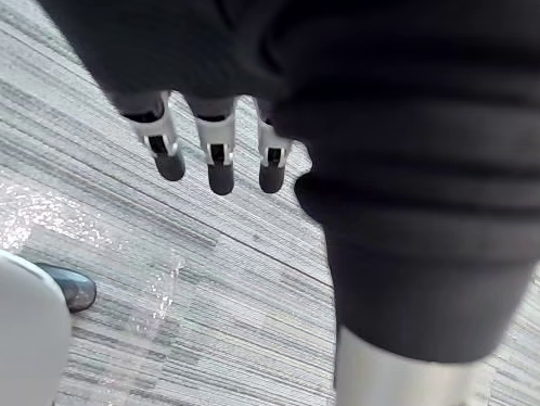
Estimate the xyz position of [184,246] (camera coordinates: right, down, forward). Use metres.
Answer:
(-0.157, 0.082, 0.591)

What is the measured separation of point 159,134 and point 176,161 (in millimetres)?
31

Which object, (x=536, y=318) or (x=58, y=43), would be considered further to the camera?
(x=536, y=318)

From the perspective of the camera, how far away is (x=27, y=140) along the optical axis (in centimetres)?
50.6

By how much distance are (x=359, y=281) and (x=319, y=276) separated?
0.679 meters

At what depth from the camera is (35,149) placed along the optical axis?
50.9cm

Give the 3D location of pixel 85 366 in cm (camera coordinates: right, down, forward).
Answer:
(-29.8, 26.3, 49.6)

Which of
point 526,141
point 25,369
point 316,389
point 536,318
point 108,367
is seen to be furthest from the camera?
point 536,318

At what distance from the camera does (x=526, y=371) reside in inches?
40.30

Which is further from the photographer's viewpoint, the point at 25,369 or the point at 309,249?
the point at 309,249

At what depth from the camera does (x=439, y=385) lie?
0.054m

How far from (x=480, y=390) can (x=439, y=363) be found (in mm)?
1152

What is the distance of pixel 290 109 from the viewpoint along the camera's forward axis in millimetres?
64

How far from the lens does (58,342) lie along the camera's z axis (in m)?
0.169

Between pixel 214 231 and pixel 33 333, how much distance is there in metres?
0.464

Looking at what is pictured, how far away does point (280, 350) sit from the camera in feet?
2.149

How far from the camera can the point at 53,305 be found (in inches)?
6.74

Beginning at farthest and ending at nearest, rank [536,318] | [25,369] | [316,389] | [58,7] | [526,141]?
[536,318], [316,389], [25,369], [58,7], [526,141]

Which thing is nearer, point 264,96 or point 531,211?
point 531,211

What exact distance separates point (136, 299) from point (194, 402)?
0.727 ft

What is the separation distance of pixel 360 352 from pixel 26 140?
23.87 inches

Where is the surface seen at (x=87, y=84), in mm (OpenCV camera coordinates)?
(-304, -195, 555)

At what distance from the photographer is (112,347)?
0.517 m
